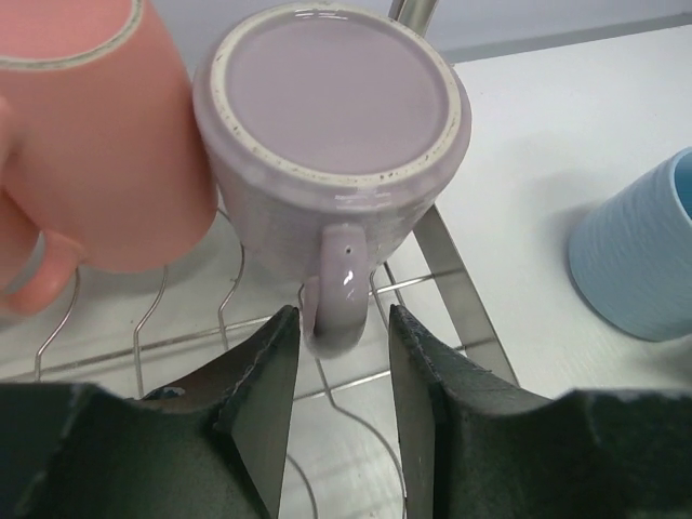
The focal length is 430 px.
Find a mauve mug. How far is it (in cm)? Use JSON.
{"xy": [335, 118], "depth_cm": 15.1}
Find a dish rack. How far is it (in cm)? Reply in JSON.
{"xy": [344, 475], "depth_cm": 21.7}
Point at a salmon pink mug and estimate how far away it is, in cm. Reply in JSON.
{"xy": [104, 168], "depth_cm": 14.3}
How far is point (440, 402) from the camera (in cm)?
7.2
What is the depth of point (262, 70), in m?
0.15
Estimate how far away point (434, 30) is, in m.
0.37
